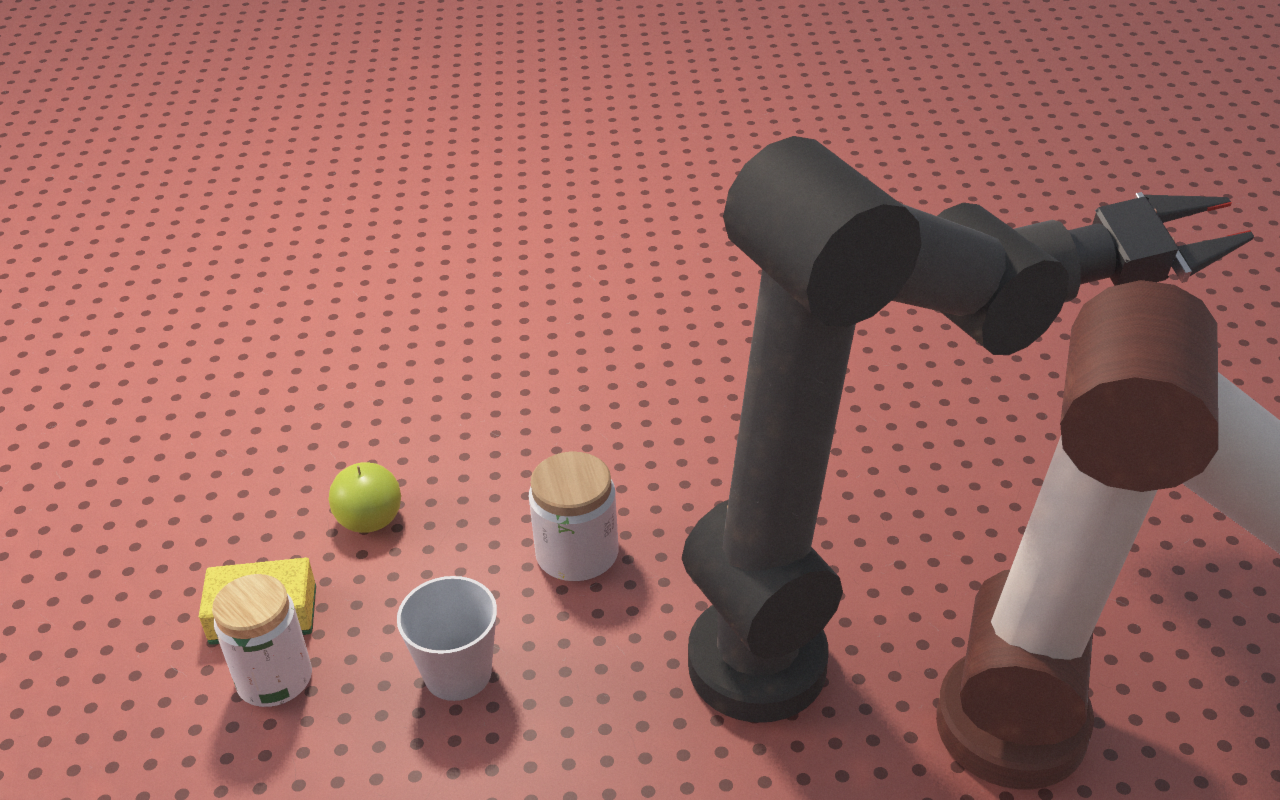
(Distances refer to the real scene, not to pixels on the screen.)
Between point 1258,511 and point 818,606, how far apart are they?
35.0 cm

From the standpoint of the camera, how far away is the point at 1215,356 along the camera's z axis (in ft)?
2.997

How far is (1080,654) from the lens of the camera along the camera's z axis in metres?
1.089

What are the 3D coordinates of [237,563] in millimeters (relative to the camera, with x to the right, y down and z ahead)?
(-396, 161, 1369)

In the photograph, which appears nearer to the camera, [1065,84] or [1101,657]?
[1101,657]

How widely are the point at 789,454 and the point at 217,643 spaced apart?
59.2 centimetres

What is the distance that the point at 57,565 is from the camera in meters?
1.374

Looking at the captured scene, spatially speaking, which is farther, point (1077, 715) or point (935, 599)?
point (935, 599)

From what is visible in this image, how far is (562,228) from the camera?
5.883ft

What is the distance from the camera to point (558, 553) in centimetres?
130.9

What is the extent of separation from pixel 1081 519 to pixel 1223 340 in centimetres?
72.0

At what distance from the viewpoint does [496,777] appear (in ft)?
3.857

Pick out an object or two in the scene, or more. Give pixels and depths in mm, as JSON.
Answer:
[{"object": "cup", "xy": [449, 627], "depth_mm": 1264}]

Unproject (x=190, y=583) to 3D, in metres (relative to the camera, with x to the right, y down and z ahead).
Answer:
(-0.437, 0.178, 1.351)

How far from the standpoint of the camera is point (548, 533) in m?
1.296

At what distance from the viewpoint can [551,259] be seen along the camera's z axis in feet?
5.715

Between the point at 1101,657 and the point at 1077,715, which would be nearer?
the point at 1077,715

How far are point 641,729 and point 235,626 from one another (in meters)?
0.356
